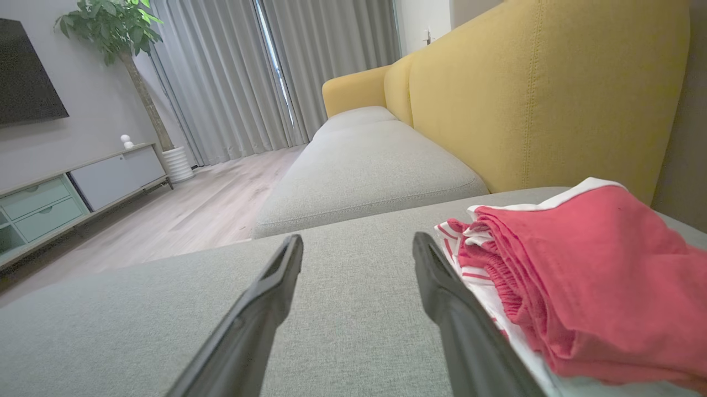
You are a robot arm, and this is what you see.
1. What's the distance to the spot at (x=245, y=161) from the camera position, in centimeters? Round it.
334 cm from the camera.
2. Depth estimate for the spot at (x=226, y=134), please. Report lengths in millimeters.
Roughly 3613 mm from the viewpoint.
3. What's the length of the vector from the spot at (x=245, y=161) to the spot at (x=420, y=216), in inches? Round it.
Close to 132 in.
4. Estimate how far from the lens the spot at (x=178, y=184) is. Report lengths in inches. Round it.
Close to 116 in.
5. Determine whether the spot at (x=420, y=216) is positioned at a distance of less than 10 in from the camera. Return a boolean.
False
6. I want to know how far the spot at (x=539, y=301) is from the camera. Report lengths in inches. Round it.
The depth is 6 in.
